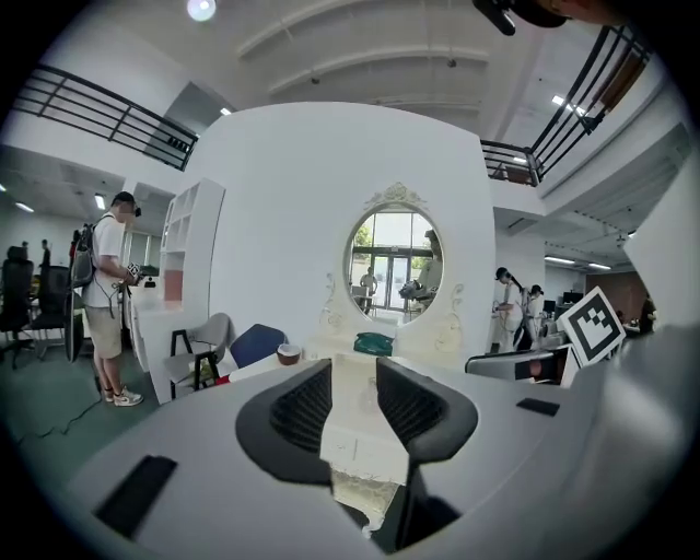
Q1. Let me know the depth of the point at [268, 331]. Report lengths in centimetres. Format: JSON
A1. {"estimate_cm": 92.8}

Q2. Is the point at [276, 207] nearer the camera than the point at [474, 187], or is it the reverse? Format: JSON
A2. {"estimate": "point at [474, 187]"}

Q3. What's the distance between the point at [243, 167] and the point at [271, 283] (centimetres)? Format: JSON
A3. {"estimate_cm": 115.6}

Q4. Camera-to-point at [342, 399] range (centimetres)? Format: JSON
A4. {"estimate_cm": 45.9}

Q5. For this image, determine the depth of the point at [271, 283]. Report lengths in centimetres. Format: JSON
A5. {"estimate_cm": 94.1}

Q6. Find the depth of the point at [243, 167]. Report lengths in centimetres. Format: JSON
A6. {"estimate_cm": 115.8}

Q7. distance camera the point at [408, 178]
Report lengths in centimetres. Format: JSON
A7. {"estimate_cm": 69.8}

